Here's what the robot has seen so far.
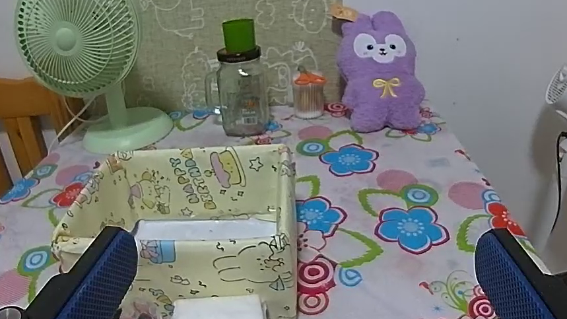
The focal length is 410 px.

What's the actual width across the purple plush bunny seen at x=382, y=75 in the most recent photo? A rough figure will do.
12 cm
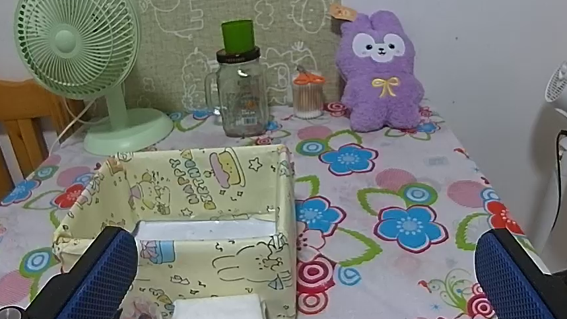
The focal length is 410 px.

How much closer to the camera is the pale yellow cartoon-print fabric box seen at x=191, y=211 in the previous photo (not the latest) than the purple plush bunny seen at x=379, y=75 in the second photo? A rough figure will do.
23 cm
